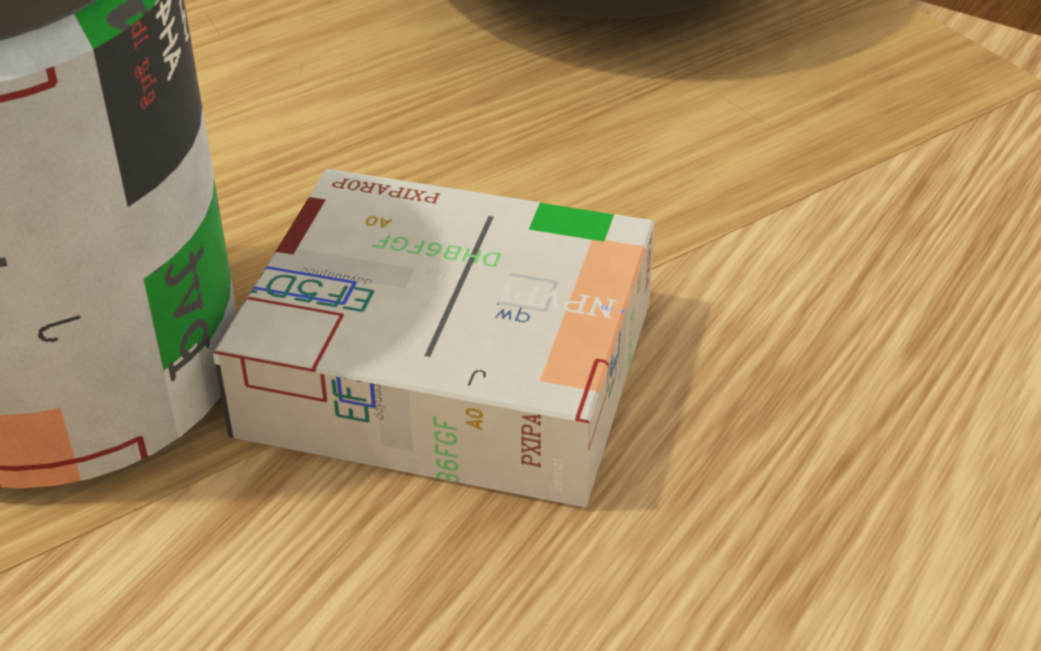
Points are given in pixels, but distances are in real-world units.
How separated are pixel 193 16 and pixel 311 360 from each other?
0.700 feet

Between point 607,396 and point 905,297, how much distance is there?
0.10 m

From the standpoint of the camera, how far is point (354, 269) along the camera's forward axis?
0.37m

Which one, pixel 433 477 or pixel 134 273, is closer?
pixel 134 273

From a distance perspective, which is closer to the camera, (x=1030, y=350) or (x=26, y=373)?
(x=26, y=373)

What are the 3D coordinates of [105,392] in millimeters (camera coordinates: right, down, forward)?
(-92, 15, 338)

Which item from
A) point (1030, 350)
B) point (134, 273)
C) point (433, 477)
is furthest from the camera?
point (1030, 350)

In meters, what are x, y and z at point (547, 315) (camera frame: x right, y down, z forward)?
(0.006, -0.002, 0.359)

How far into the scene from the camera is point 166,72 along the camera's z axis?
0.31 meters

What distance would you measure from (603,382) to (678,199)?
112mm

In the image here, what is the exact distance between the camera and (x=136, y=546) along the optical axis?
34.5 centimetres

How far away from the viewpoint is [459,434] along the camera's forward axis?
1.138 feet

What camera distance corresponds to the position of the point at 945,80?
1.597 feet

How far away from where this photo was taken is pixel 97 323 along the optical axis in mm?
326

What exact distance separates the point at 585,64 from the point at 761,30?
0.06 meters

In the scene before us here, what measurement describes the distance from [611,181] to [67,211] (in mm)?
184

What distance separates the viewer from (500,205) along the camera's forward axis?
1.281 feet

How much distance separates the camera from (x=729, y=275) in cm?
41.6

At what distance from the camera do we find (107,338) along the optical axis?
330 mm

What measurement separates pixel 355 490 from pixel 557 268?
0.07 meters

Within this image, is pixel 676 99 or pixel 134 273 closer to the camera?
pixel 134 273

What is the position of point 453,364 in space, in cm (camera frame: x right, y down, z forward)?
(-1.5, 0.9, 34.6)

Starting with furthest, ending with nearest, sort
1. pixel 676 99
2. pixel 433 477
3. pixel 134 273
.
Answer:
1. pixel 676 99
2. pixel 433 477
3. pixel 134 273
